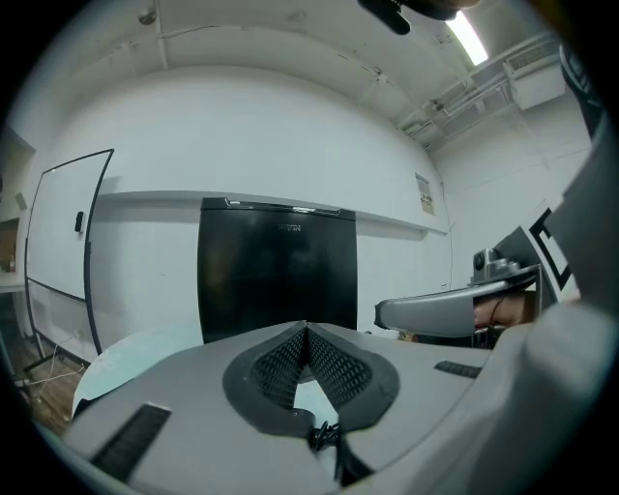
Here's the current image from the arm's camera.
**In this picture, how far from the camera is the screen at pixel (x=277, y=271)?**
about 309 mm

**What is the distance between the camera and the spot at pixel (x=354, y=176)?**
about 1129 mm

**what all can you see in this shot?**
a gripper up front, a big black panel, a whiteboard, a round pale table, white walls and a ceiling with pipes and a light.

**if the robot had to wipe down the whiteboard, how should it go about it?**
gently, with a soft dry cloth or eraser

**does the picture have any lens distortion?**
yeah, strong fisheye warping with dark corners

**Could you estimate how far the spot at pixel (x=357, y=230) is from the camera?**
about 1247 mm

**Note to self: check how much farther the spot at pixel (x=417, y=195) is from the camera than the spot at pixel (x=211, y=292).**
about 1253 mm

